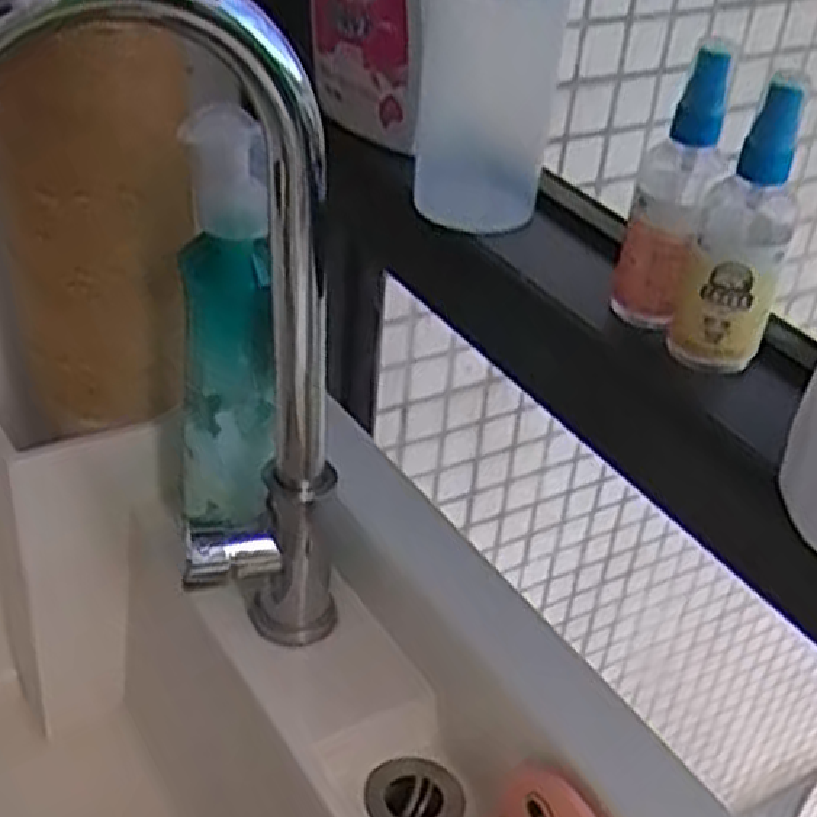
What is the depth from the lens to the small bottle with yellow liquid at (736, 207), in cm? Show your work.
Edges: (788, 75), (704, 370)
Physical size parallel to the image plane ≈ 13.9 cm
Apparent size = √((788 - 704)² + (370 - 75)²) = 307 px
Focal length ≈ 1100 px
Depth = focal length × physical size / apparent size = 1100 × 13.9 / 307 = 49.8 cm
